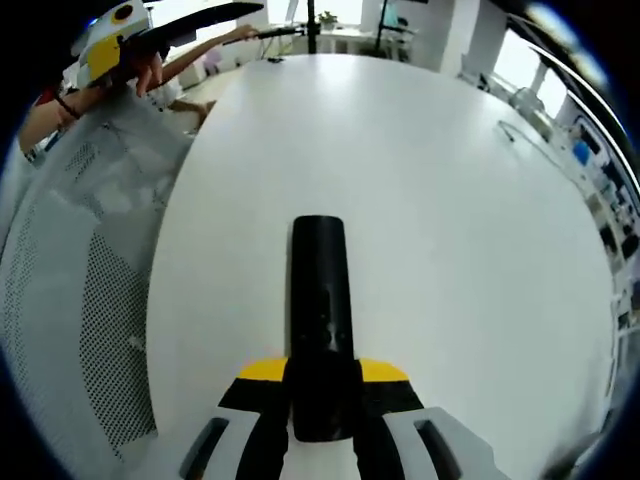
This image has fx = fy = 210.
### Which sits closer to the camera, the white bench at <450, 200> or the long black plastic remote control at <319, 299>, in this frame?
The long black plastic remote control.

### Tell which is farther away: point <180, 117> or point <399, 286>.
I'd go with point <180, 117>.

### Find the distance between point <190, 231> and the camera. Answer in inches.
Roughly 6.3 in from the viewpoint.

